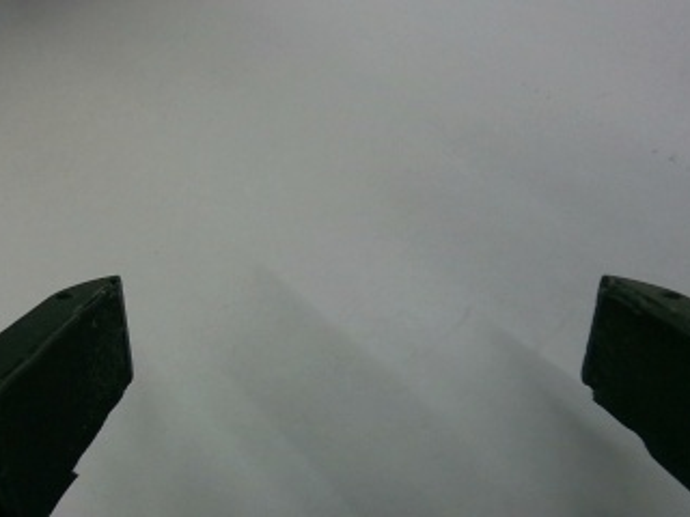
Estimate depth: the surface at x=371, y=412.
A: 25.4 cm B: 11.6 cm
B: 11.6 cm
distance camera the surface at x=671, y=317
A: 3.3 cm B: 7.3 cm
B: 7.3 cm
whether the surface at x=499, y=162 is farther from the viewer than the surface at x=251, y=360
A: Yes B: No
A: Yes
